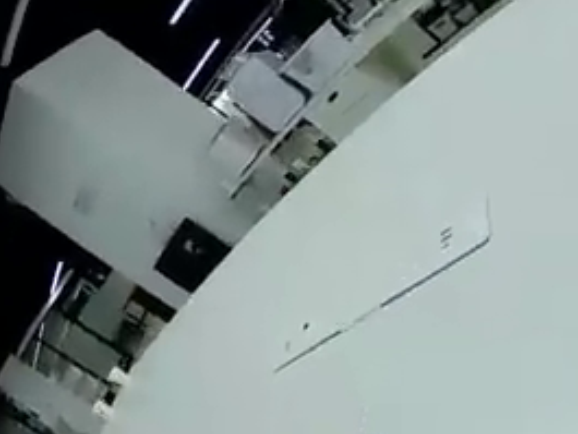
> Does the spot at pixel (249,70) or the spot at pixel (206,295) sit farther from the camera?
The spot at pixel (249,70)
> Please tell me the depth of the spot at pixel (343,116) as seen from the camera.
2.29 metres
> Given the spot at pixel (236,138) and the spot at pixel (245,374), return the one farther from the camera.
The spot at pixel (236,138)
